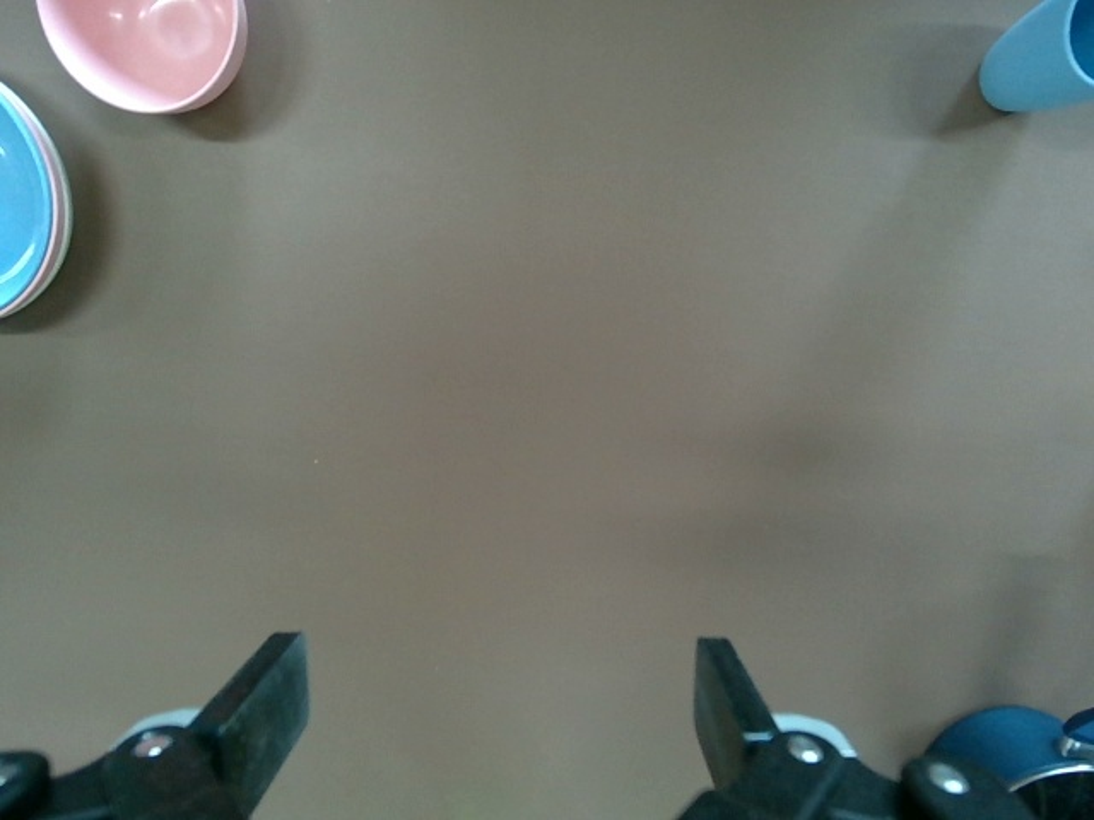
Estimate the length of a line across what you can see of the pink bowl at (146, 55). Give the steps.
Real size ≈ 12.2 cm
Edge pixels: (57, 56), (241, 56)
Apparent size = 241 - 57 = 184 px
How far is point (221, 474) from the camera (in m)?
0.57
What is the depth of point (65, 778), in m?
0.10
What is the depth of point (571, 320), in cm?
53.5
